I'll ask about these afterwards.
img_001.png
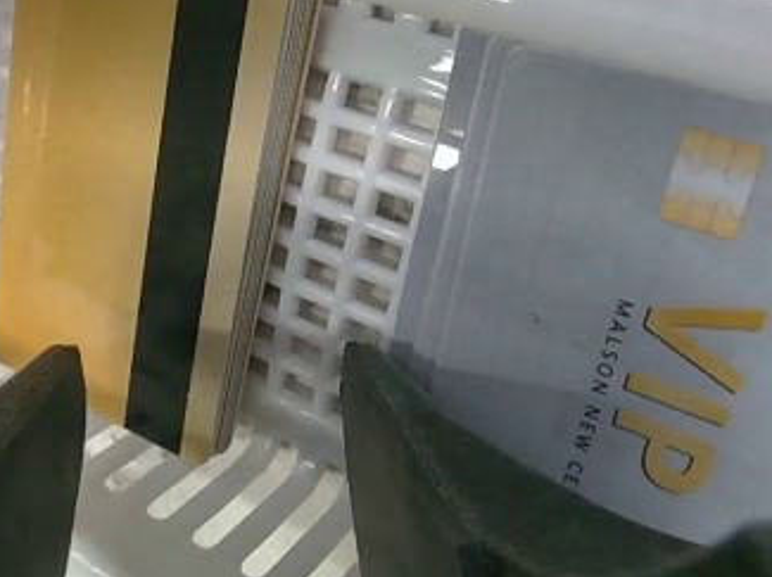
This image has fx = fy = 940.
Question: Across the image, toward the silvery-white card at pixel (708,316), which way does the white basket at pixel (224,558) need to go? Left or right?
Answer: Right

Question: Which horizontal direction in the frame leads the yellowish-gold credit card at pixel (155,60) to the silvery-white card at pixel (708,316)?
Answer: Right

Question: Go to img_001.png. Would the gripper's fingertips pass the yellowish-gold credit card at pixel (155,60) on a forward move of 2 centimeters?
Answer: Nope

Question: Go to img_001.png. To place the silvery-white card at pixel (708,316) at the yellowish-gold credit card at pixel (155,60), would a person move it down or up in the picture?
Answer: Up

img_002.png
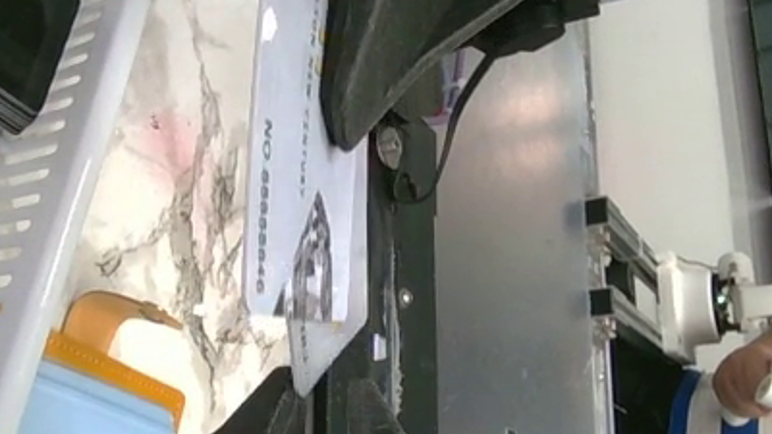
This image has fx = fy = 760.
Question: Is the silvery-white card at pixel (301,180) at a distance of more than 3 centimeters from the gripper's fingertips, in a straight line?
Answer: Yep

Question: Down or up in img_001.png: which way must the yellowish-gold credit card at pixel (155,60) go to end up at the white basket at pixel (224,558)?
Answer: Down

